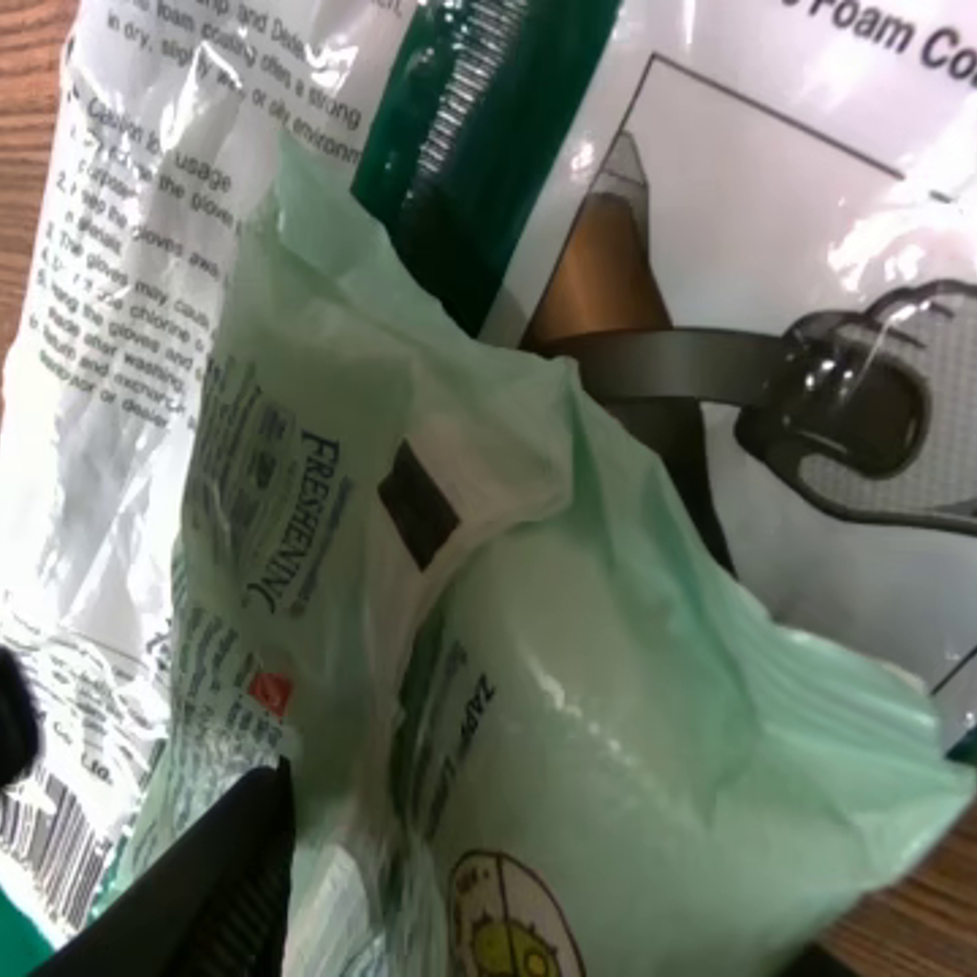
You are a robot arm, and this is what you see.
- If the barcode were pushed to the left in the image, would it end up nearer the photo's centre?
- no
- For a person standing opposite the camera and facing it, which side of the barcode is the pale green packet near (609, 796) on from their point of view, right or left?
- left
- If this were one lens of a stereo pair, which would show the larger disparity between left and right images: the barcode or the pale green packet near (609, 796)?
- the pale green packet
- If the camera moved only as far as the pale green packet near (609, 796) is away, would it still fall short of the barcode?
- yes
